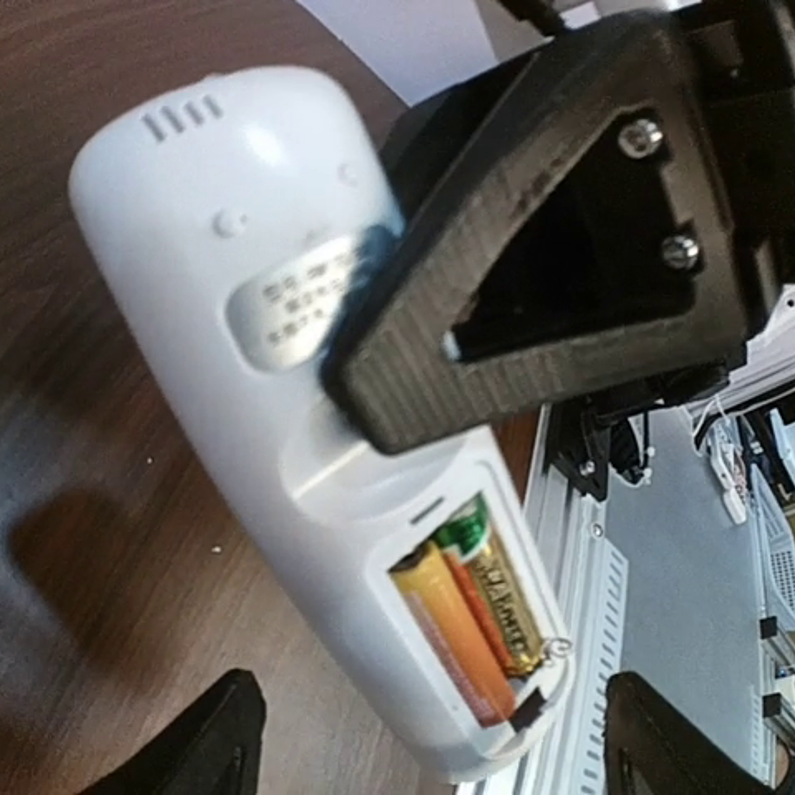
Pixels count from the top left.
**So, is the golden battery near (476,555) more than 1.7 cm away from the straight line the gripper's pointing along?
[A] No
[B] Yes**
B

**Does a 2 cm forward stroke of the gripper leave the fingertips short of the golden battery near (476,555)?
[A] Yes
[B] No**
B

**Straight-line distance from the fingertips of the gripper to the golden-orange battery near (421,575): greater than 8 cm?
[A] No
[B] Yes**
A

